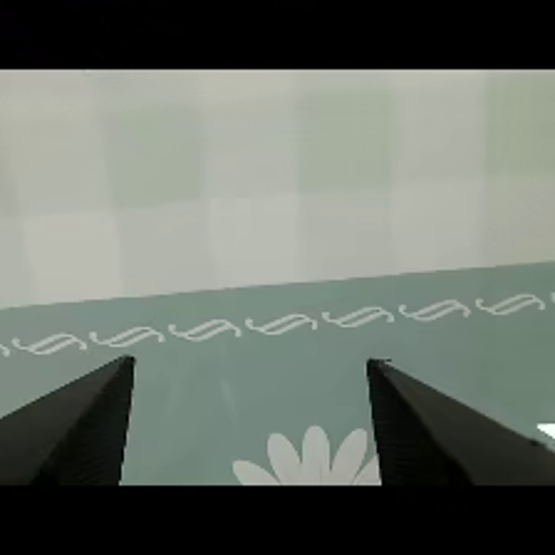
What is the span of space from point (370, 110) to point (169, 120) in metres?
0.082

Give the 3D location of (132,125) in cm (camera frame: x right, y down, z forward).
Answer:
(-5.1, -6.6, 24.1)

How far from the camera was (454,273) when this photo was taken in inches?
10.54

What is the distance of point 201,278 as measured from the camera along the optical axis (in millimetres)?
263

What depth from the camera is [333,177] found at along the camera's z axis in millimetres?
251

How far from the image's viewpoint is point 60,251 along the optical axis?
0.841ft

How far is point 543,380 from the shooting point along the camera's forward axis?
0.287m

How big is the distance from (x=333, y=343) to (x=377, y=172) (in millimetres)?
80

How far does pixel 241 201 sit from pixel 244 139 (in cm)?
2.6

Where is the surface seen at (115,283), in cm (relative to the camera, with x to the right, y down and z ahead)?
(-6.3, -0.2, 26.2)

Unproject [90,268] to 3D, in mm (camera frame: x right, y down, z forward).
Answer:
(-73, -8, 259)

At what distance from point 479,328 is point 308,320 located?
0.080 meters

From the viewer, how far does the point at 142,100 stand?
238 mm

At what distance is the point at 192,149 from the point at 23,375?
0.130 metres

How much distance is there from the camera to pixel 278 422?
28.8 cm

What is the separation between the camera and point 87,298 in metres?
0.264

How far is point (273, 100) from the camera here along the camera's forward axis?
24.0cm
